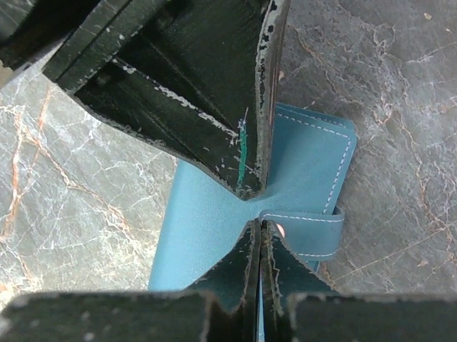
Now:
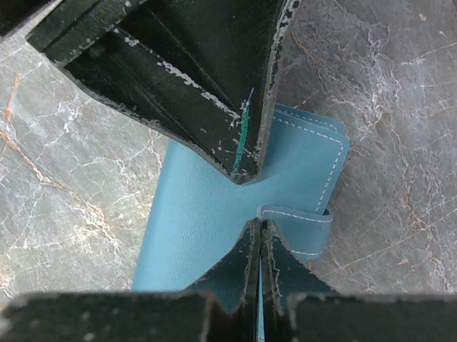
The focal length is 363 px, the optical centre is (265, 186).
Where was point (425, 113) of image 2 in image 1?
[436, 109]
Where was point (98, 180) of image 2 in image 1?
[119, 183]
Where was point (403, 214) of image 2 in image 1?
[420, 213]
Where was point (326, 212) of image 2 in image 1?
[335, 212]
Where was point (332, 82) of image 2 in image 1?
[340, 82]
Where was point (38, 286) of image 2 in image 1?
[63, 286]
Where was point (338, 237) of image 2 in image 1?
[353, 238]
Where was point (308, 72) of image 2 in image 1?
[316, 74]
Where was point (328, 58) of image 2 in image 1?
[335, 59]
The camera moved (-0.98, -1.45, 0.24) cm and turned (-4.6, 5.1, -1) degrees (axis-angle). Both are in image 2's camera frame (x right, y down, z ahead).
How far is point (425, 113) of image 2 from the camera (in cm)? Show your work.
In image 1: (436, 109)
Lens distortion: small
With the camera's turn undone = (436, 109) rotated by (4.6, -5.1, 1) degrees = (402, 84)
Shift in y = 84 - 113 = -29 px
Pixels from centre = 84 - 186 = -102 px
Depth = (focal length * move down - pixels from centre * move ahead) / shift = (363 * (-1.45) - (-102) * 0.24) / (-29) = (-526.35 - (-24.48)) / (-29) = -501.87 / (-29) = 17.3 cm
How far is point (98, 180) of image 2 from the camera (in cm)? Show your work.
In image 1: (119, 183)
Lens distortion: small
With the camera's turn undone = (119, 183) rotated by (4.6, -5.1, 1) degrees = (80, 150)
Shift in y = 150 - 180 = -30 px
Pixels from centre = 150 - 186 = -36 px
Depth = (focal length * move down - pixels from centre * move ahead) / shift = (363 * (-1.45) - (-36) * 0.24) / (-30) = (-526.35 - (-8.64)) / (-30) = -517.71 / (-30) = 17.3 cm
